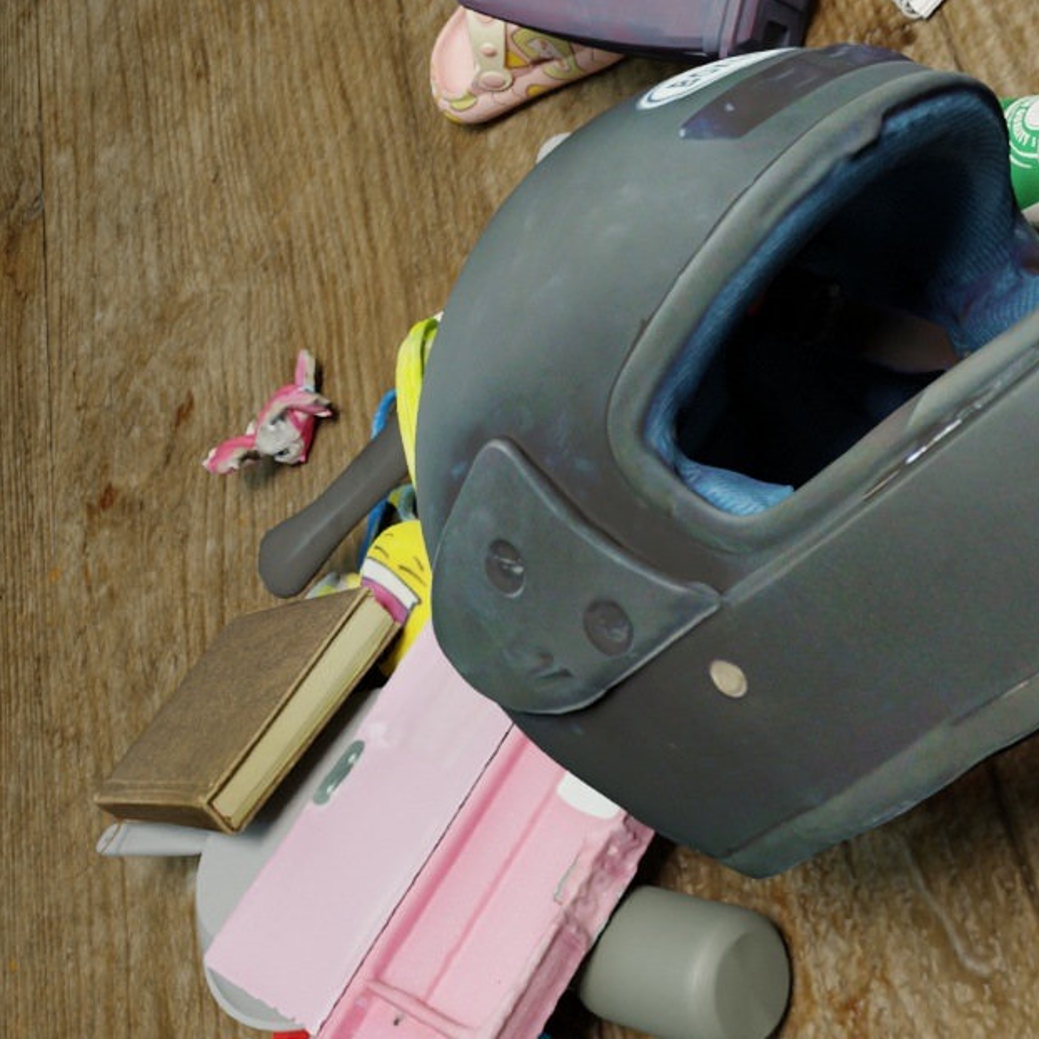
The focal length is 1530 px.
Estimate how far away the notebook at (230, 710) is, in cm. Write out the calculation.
Edge pixels: (348, 589), (160, 826)
Actual span ≈ 17.1 cm
Span in pixels = √((348 − 160)² + (826 − 589)²) = 303 px
Depth = focal length × actual span / span in pixels = 1530 × 17.1 / 303 = 86.3 cm
